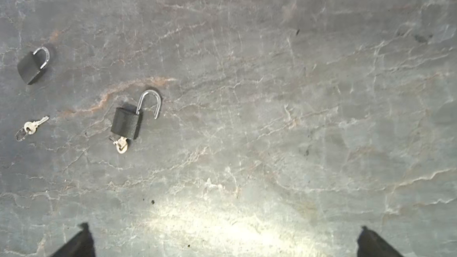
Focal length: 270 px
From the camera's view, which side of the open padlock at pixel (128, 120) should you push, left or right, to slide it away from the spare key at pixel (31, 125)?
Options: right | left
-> left
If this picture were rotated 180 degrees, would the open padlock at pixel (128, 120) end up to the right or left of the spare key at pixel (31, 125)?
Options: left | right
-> left
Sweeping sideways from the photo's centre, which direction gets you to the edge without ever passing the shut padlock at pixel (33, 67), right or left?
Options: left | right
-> right
